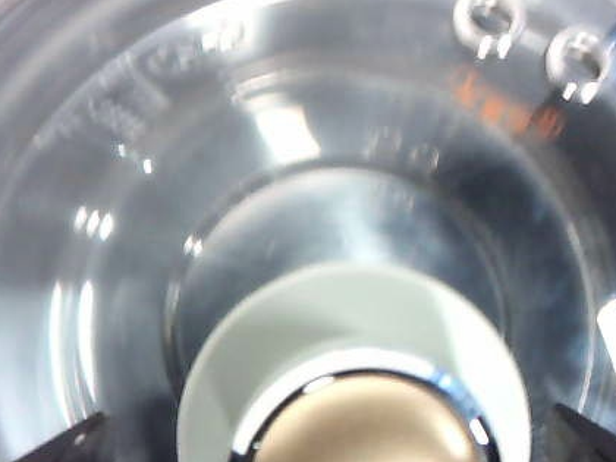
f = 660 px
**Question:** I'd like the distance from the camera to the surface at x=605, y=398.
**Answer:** About 23.7 cm

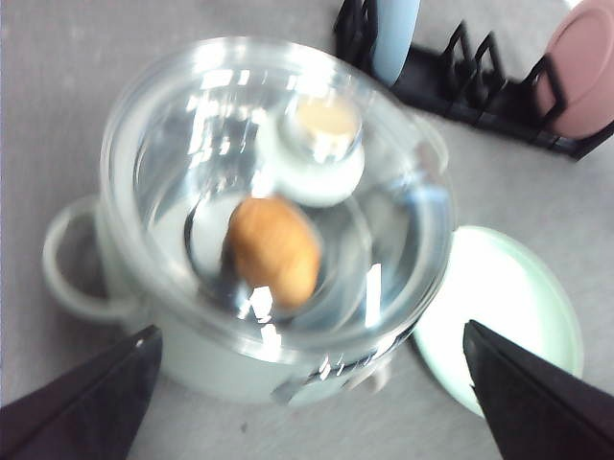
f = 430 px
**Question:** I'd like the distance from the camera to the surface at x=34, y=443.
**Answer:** About 7.3 cm

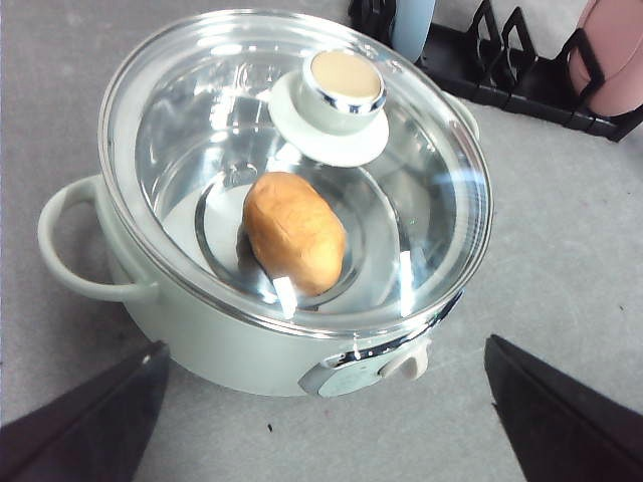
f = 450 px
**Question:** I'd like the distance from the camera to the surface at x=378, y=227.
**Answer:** About 39.4 cm

